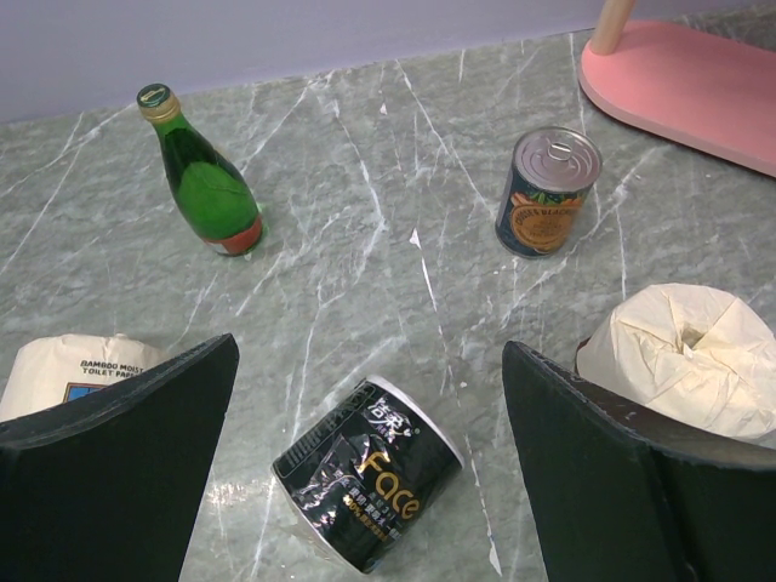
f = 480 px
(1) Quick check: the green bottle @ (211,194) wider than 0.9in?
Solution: yes
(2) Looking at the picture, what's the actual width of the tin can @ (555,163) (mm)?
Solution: 66mm wide.
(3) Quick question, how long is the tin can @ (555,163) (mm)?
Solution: Best guess, 123mm.
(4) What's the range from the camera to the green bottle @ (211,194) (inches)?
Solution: 16.6in or so.
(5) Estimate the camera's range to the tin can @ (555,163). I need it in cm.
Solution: The camera is 40.2cm from the tin can @ (555,163).
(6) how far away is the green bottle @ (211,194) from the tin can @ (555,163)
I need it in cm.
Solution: Estimated: 30.2cm.
